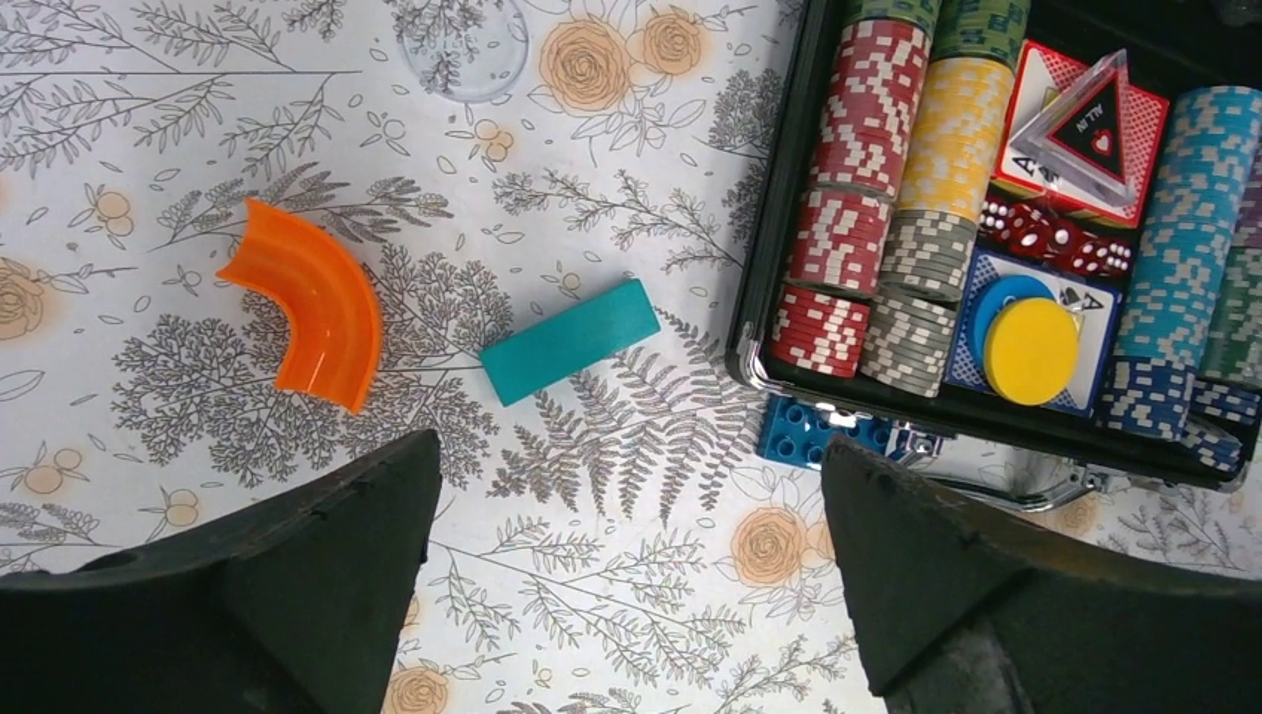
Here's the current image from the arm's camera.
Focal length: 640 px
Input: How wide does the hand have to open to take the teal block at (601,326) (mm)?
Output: approximately 24 millimetres
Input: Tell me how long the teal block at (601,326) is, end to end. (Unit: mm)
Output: approximately 75 millimetres
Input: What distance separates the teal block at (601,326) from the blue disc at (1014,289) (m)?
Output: approximately 0.192 metres
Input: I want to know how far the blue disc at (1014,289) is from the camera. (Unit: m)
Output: approximately 0.294 metres
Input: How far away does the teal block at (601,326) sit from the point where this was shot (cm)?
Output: approximately 27.2 centimetres
